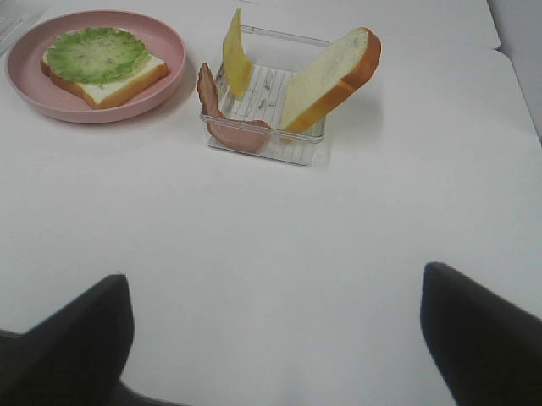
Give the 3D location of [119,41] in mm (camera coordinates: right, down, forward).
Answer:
(-191, -186, 541)

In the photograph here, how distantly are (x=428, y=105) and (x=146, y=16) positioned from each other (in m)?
0.39

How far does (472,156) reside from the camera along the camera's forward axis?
0.51 meters

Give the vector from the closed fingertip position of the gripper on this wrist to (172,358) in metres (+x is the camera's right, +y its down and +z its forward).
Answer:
(-0.077, 0.101, 0.210)

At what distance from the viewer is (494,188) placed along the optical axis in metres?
0.48

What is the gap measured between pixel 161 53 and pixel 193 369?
15.95 inches

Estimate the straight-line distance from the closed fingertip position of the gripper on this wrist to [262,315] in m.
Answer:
0.25

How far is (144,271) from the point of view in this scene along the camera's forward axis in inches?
14.72

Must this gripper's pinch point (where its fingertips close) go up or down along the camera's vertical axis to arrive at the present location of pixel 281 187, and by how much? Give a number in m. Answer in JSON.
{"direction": "up", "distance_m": 0.031}

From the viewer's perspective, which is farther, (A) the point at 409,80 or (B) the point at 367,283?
(A) the point at 409,80

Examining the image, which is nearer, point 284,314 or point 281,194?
point 284,314

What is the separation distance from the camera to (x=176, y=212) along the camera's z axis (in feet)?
1.37

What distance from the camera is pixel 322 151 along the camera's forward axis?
490 millimetres

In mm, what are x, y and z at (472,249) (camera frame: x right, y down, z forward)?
(199, 62, 422)

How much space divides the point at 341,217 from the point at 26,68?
0.41 meters

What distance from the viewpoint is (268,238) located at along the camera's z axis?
40.7 cm

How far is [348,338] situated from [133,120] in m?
0.33

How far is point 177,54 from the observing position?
0.55 m

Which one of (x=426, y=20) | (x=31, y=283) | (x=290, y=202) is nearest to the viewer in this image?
(x=31, y=283)

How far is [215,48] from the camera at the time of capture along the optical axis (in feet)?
1.96

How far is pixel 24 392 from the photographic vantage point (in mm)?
72

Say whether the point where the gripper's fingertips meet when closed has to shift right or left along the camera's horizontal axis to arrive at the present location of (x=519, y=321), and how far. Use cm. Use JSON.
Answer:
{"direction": "right", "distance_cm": 4.9}

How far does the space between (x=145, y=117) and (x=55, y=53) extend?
0.436 feet

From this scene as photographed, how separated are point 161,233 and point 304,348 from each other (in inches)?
6.56

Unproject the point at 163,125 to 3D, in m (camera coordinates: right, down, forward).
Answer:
(-0.125, -0.072, 0.492)

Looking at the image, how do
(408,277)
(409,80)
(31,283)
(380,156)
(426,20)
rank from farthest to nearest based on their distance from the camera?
(426,20) > (409,80) > (380,156) > (408,277) > (31,283)

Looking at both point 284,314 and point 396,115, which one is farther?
point 396,115
